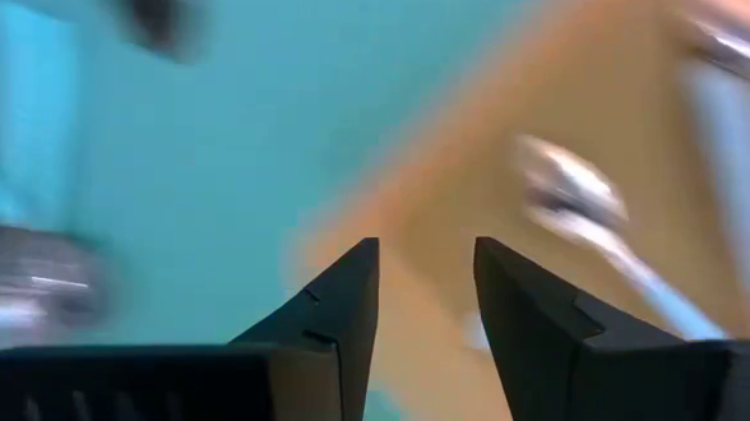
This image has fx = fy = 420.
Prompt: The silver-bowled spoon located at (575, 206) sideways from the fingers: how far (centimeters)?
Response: The side-to-side move that centers the gripper on the silver-bowled spoon located at (575, 206) is 6.1 centimeters to the right.

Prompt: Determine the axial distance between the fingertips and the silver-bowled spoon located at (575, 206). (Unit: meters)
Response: The fingertips would draw level with the silver-bowled spoon located at (575, 206) after a forward move of 0.058 meters.

